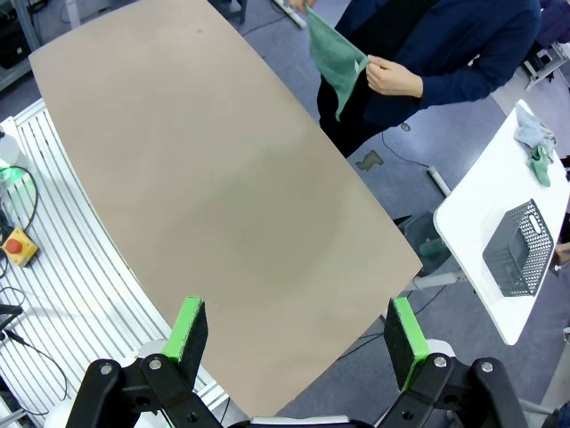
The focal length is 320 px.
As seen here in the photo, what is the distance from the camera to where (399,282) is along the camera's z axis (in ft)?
2.641

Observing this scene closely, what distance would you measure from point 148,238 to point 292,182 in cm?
36.6

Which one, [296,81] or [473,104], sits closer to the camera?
[296,81]

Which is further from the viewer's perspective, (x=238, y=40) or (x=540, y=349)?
(x=540, y=349)

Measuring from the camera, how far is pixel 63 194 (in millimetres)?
733

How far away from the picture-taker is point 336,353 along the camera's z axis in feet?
2.315

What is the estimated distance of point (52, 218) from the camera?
71.2cm

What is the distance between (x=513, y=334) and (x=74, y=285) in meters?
1.395

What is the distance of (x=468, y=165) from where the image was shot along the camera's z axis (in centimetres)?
231.5

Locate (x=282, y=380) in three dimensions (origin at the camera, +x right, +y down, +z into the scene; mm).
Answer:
(-9, 353, 655)

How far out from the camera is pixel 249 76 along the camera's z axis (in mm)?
839

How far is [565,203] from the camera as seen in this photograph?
124.1 cm

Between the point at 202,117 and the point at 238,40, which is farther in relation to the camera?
the point at 238,40

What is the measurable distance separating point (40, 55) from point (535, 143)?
81.84 inches

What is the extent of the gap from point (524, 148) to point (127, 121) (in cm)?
159.8

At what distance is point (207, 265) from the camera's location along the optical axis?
676 mm

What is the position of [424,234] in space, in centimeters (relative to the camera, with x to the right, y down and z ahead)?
(65.3, 6.8, 143.5)
